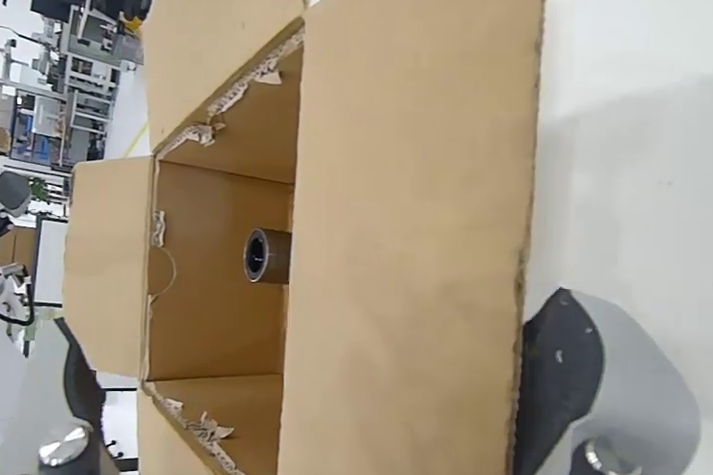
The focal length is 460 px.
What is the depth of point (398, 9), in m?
0.14
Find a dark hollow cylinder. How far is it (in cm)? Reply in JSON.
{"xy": [268, 250], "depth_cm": 41.1}
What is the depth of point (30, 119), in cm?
477.2
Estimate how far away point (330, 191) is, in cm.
17.3
